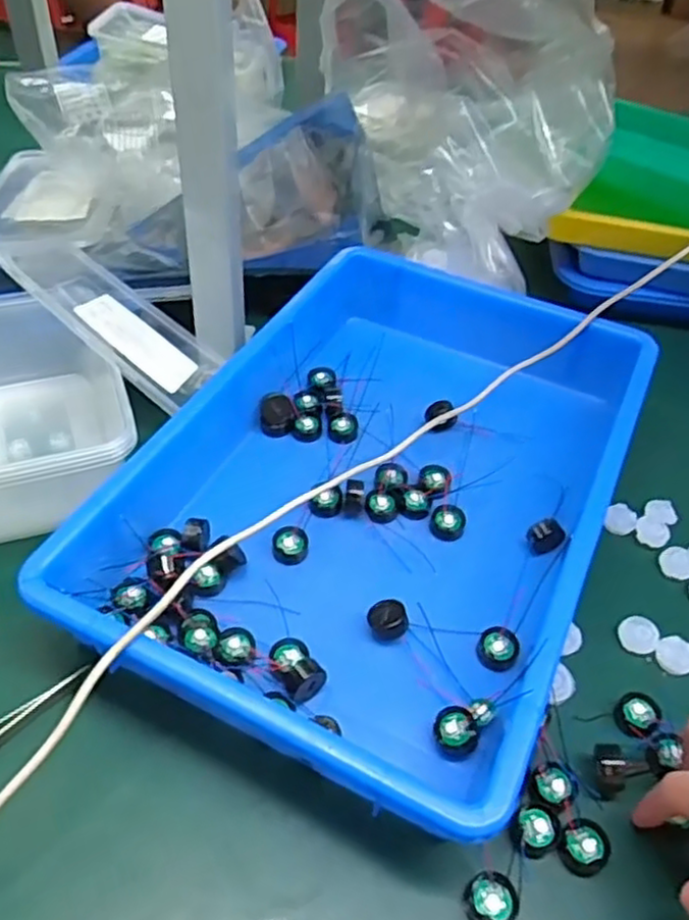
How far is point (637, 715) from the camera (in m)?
0.364
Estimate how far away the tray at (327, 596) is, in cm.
43.7
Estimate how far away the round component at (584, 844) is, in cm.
32.3
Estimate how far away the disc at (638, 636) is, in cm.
40.2
